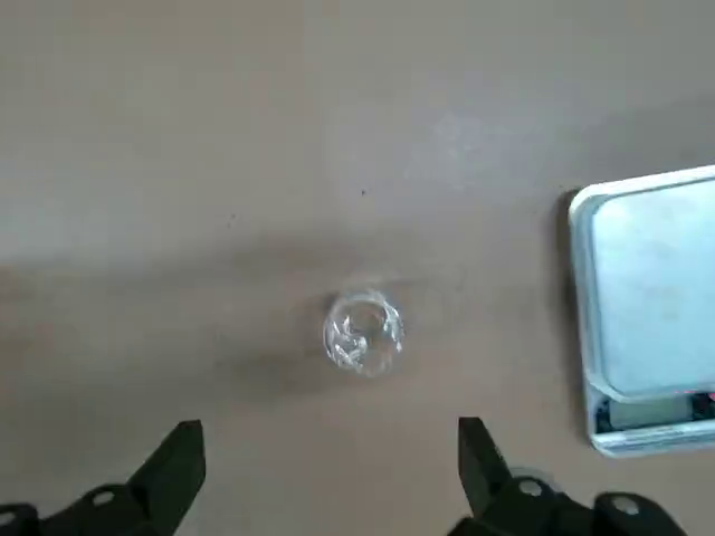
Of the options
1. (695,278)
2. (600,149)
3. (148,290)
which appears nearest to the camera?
(695,278)

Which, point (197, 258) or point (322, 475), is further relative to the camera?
point (322, 475)

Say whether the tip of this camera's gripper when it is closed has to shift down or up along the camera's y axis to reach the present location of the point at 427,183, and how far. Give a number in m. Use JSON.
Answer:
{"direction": "up", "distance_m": 0.118}

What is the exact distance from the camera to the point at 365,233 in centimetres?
32.1

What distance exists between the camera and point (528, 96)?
0.305m

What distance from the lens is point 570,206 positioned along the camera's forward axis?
29.9 centimetres

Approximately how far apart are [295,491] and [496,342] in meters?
0.202

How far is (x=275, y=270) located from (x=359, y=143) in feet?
0.369

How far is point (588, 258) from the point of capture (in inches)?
11.36

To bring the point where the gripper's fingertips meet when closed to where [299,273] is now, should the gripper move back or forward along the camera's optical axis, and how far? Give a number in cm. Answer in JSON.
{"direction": "forward", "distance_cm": 17.0}

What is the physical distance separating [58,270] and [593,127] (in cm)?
41.1

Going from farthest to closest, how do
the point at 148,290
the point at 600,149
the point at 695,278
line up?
the point at 148,290
the point at 600,149
the point at 695,278

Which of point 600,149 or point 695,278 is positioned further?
point 600,149

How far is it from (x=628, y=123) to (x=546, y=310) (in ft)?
0.479

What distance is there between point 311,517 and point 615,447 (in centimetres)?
24.3

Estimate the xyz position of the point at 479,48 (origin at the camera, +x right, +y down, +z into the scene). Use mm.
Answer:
(85, -155, 300)

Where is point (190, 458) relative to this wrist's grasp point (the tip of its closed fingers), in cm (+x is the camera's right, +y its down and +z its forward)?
(-4.2, 0.2, -2.8)

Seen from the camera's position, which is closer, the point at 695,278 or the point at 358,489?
the point at 695,278

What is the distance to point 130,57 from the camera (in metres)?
0.305

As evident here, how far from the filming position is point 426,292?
1.072ft

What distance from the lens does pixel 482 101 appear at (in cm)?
30.6

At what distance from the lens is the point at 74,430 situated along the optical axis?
347 millimetres

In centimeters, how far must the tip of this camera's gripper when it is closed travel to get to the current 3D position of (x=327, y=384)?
18.6

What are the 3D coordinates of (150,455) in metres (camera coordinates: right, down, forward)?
(-0.169, 0.150, 0.348)

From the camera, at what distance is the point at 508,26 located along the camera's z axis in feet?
0.978

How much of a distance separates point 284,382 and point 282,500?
0.333ft

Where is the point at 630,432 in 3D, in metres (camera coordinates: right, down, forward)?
(0.202, 0.121, 0.318)
